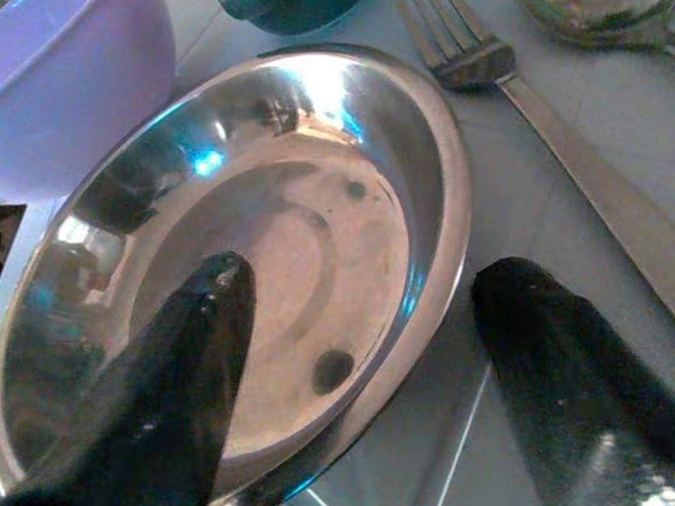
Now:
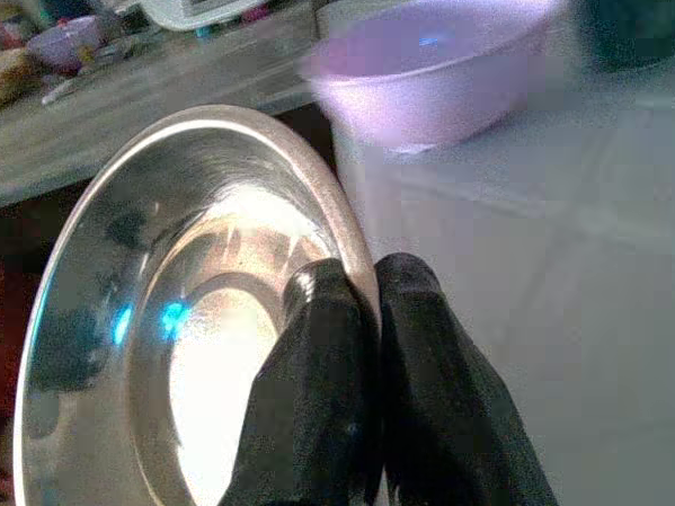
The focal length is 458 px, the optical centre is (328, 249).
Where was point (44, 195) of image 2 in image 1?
out of view
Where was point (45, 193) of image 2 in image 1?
out of view
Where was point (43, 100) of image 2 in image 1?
out of view
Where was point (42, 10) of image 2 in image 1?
out of view
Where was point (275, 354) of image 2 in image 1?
on the gripper
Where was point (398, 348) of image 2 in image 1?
on the gripper
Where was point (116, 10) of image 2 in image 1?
out of view
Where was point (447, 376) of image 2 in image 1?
on the gripper
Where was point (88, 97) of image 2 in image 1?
out of view
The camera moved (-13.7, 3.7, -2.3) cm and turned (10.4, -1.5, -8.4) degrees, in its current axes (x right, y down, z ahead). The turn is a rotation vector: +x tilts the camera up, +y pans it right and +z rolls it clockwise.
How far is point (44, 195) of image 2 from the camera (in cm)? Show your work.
Match in image 1: out of view, so can't triangulate
Estimated depth ≈ 47.4 cm
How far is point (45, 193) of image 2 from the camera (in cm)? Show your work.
Match in image 1: out of view, so can't triangulate
Estimated depth ≈ 47.3 cm
